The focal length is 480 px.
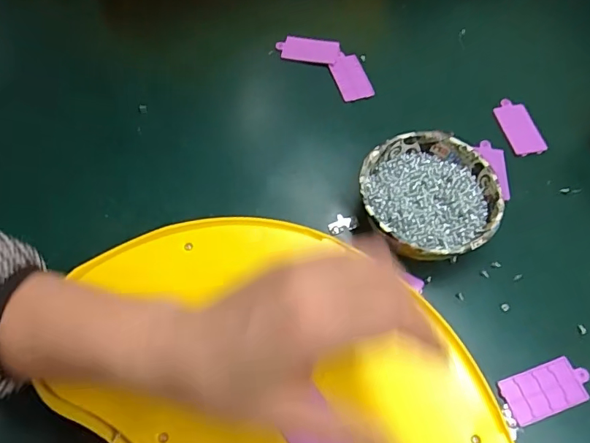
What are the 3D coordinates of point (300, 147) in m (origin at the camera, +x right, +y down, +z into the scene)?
(0.007, -0.098, 0.635)

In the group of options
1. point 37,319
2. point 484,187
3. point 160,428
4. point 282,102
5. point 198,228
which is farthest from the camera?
point 282,102

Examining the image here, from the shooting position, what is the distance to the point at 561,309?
39.1 cm

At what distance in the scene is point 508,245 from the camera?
41.4cm

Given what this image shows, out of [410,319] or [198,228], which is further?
[198,228]

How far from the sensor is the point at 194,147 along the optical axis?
621 millimetres

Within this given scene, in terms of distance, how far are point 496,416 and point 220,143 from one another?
450 millimetres

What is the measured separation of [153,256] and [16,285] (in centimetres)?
10.2

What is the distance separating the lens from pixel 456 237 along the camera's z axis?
390mm

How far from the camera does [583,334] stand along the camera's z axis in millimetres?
381

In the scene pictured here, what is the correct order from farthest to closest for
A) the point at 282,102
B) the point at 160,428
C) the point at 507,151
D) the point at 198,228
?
the point at 282,102 → the point at 507,151 → the point at 198,228 → the point at 160,428

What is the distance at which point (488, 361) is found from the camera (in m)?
0.371

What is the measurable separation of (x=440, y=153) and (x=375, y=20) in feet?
0.962

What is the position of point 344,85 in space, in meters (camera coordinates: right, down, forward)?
(0.053, -0.145, 0.512)

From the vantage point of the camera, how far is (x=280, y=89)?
57.4 centimetres

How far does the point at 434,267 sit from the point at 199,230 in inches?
7.84

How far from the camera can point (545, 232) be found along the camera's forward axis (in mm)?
423

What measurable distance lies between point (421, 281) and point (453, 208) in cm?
6.7

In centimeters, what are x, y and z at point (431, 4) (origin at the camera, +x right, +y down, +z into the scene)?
(18.1, -28.7, 63.1)

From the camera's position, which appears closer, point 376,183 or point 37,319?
point 37,319

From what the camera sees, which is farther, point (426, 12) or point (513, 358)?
point (426, 12)

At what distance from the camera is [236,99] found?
58.0cm

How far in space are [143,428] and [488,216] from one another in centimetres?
30.5
